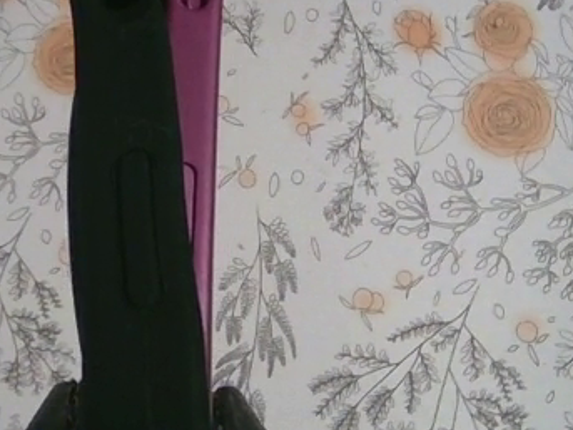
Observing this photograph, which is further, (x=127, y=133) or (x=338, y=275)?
(x=338, y=275)

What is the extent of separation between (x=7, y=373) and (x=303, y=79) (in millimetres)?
193

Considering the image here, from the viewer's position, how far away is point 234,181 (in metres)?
0.337

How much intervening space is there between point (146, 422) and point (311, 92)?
0.289 meters

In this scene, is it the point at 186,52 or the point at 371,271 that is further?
the point at 371,271

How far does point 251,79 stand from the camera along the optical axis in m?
0.344

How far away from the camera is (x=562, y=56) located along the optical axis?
361 millimetres

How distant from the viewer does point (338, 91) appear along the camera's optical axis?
34.8 centimetres

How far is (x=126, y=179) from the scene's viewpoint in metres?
0.076

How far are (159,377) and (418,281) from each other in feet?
0.919

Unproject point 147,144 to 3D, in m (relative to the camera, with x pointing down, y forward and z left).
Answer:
(-0.008, 0.077, 0.015)

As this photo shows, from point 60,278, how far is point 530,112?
22.7cm

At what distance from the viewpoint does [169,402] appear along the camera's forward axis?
0.069 meters

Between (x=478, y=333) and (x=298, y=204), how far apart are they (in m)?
0.094

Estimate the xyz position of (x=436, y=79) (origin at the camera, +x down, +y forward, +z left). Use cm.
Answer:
(-6.3, 35.3, -6.7)

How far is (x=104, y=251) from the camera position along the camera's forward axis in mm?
73

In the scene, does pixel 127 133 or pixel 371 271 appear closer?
pixel 127 133

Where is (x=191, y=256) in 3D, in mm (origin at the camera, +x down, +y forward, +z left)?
(4, 74, 10)

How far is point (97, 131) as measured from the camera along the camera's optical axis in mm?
77

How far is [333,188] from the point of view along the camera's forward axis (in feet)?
1.122

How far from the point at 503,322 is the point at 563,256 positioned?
0.129 feet
